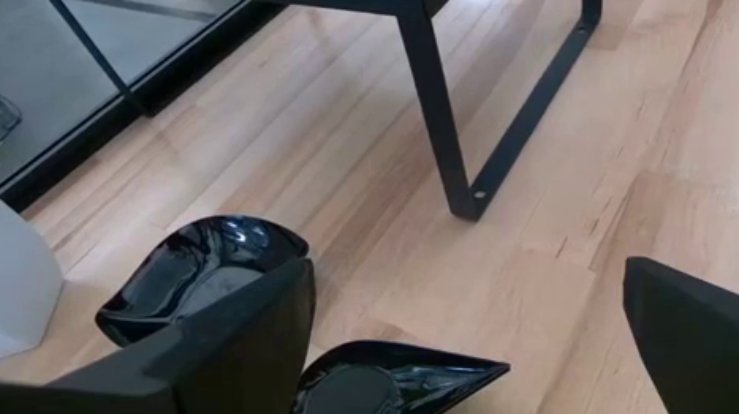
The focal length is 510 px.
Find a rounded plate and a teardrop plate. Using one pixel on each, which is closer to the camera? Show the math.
Rounded plate: pixel (204, 267), depth: about 27.4 cm
Teardrop plate: pixel (385, 395), depth: about 21.9 cm
Depths: 21.9 < 27.4
Closer: teardrop plate
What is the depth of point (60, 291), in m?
0.314
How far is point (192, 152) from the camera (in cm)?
38.4
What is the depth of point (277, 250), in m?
0.274
